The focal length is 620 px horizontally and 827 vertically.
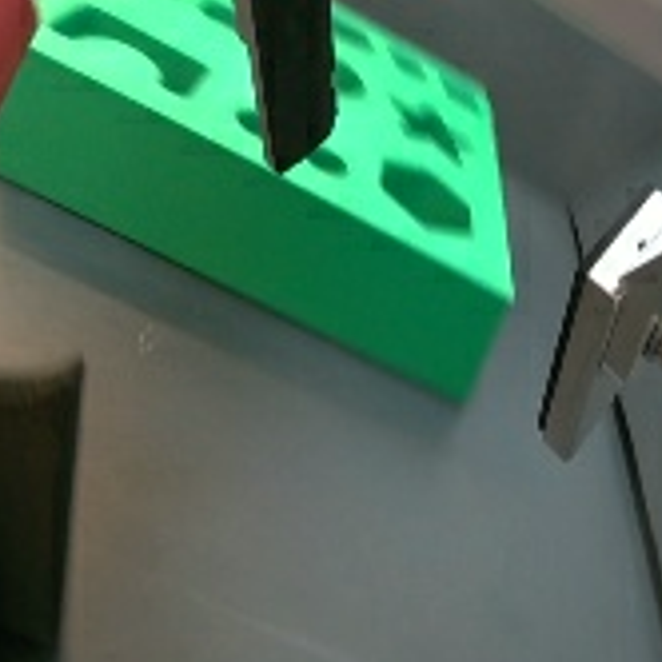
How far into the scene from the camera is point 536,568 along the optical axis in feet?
0.799

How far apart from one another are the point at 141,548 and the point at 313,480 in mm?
66

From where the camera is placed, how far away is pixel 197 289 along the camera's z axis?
28.5 cm

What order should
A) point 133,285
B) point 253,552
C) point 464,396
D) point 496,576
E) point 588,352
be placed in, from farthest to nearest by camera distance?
point 464,396 > point 133,285 > point 496,576 > point 253,552 > point 588,352

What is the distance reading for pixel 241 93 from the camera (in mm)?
302

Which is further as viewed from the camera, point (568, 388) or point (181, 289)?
point (181, 289)

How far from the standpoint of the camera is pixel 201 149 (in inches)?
10.48

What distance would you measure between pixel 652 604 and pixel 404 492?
11.6 centimetres

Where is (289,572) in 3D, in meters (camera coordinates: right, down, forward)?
(-0.014, 0.061, 0.207)

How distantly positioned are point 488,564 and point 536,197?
33.2 centimetres

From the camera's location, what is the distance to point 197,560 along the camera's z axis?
19.9 cm

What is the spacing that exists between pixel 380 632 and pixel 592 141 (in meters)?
0.402

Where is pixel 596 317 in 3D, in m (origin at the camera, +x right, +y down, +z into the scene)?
(0.049, -0.002, 0.112)

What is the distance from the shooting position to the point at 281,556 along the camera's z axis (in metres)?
0.210

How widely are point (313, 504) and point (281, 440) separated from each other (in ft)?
0.084

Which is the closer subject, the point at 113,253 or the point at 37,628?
the point at 37,628

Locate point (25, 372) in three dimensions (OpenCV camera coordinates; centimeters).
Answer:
(-10.5, 1.1, 22.5)

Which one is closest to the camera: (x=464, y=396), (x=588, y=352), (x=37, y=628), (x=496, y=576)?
(x=588, y=352)

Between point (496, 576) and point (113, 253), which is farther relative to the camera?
point (113, 253)

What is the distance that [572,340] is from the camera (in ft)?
0.389

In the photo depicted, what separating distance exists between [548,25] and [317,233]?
1.019 feet

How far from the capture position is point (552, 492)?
0.912 ft

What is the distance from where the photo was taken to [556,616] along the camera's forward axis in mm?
231
